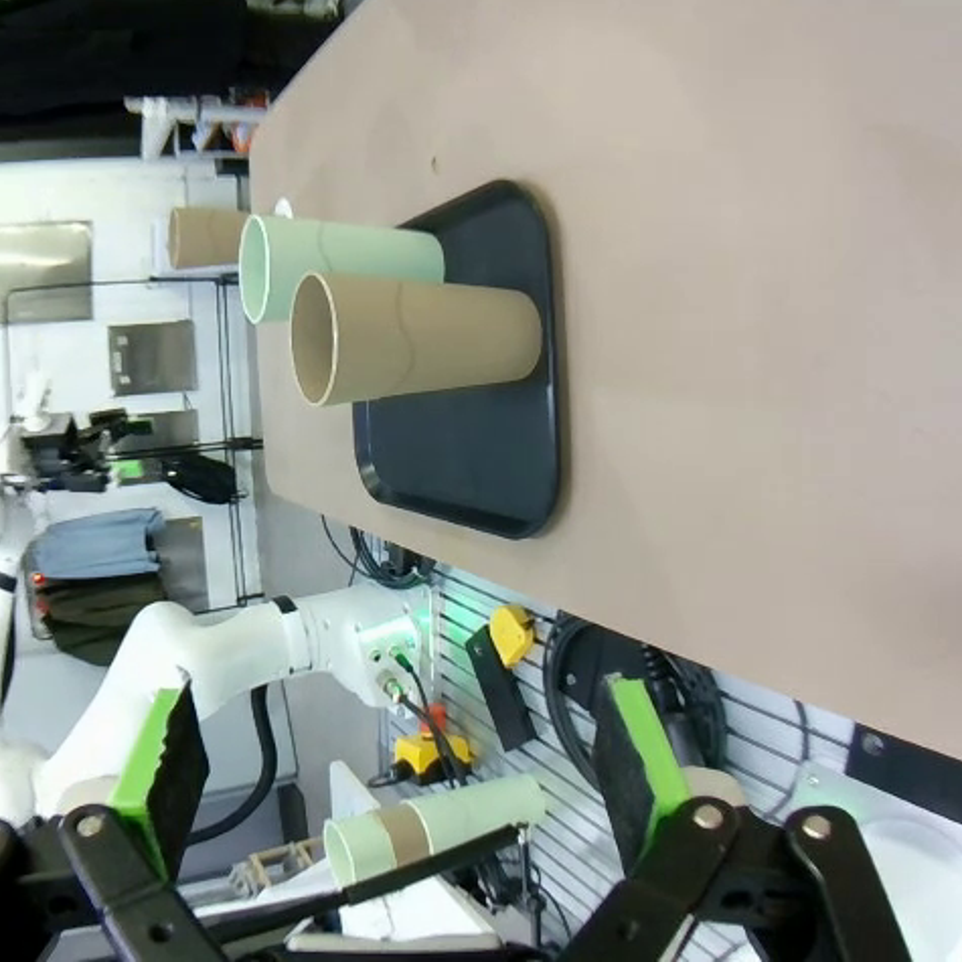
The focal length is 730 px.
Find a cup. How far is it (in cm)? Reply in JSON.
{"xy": [369, 339], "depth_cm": 42.6}
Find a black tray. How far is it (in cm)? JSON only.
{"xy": [468, 456], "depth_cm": 60.1}
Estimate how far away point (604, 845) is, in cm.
69.2
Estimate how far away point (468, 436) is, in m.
0.60
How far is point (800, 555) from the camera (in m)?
0.32
